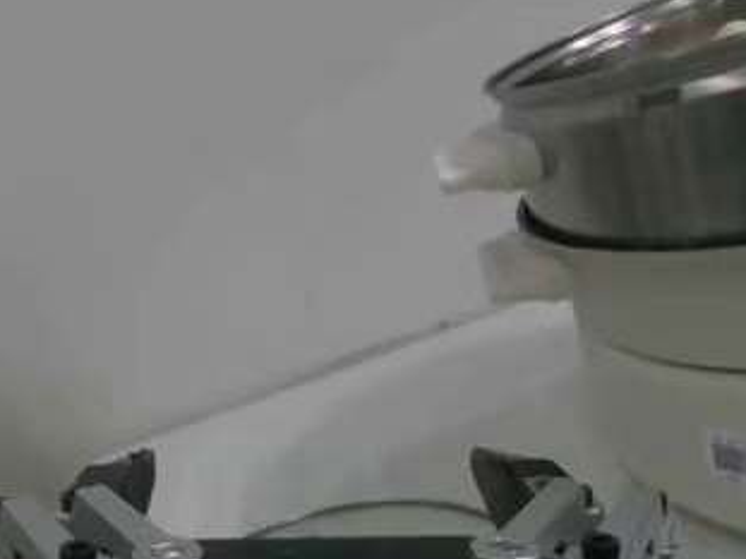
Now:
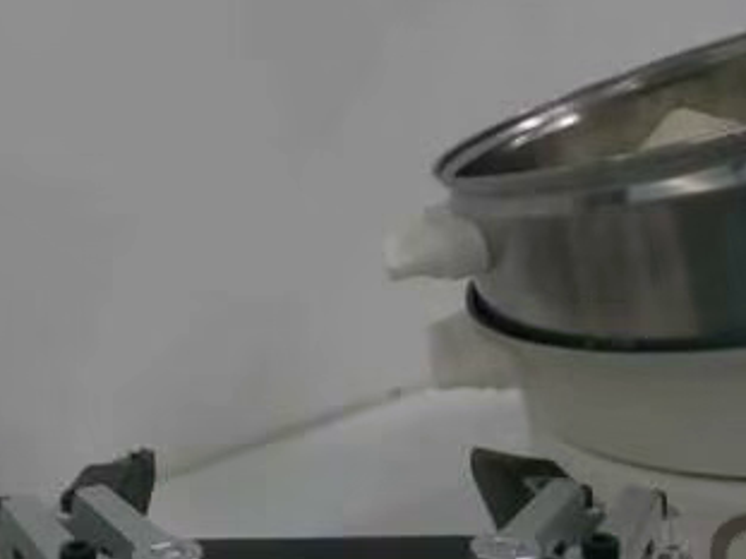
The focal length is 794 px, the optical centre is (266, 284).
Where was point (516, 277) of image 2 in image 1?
[570, 184]
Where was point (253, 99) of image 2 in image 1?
[296, 35]
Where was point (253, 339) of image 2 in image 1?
[300, 275]
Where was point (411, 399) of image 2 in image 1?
[458, 331]
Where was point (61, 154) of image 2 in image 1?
[108, 96]
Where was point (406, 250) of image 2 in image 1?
[459, 164]
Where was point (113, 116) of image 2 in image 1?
[159, 56]
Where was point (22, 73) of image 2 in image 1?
[68, 16]
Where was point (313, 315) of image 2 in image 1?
[359, 250]
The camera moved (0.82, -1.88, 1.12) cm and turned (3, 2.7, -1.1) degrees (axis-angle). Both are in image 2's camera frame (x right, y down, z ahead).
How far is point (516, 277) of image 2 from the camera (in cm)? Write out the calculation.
In image 1: (570, 184)
Lens distortion: small
Without the rotation = (570, 184) rotated by (-3, -2.7, 1.1) degrees = (528, 233)
Disparity in y = 233 - 277 = -44 px
Pixels from centre = 233 - 284 = -51 px
Depth = (focal length × move down - pixels from centre × move ahead) / disparity = (794 × (-1.88) - (-51) × 1.12) / (-44) = (-1492.72 - (-57.12)) / (-44) = -1435.6 / (-44) = 32.6 cm
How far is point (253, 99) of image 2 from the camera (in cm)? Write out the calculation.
In image 1: (296, 35)
Lens distortion: small
Without the rotation = (296, 35) rotated by (-3, -2.7, 1.1) degrees = (263, 80)
Disparity in y = 80 - 99 = -19 px
Pixels from centre = 80 - 284 = -204 px
Depth = (focal length × move down - pixels from centre × move ahead) / disparity = (794 × (-1.88) - (-204) × 1.12) / (-19) = (-1492.72 - (-228.48)) / (-19) = -1264.24 / (-19) = 66.5 cm
